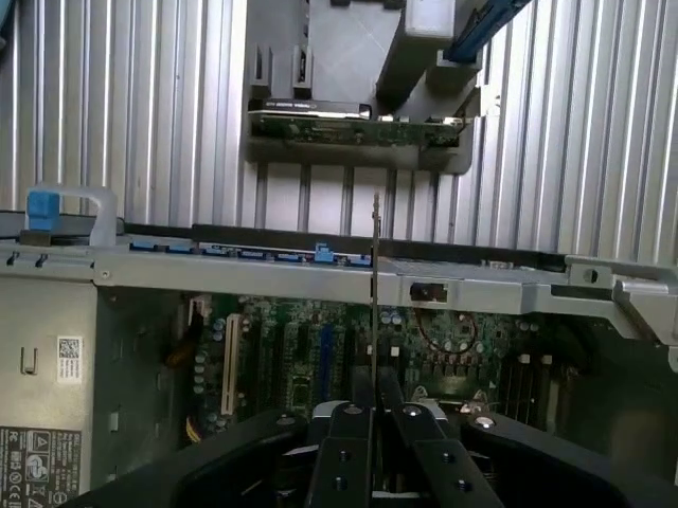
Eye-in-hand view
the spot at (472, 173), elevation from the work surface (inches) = 0.0
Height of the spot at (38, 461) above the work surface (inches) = 6.4
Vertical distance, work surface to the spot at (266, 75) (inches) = 1.0
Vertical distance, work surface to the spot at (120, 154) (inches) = 0.0
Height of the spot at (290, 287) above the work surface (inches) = 6.6
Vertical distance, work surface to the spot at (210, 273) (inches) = 6.7
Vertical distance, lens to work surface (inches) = 15.1
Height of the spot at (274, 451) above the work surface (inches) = 11.4
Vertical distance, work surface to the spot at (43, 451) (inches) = 6.4
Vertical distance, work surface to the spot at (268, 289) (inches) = 6.6
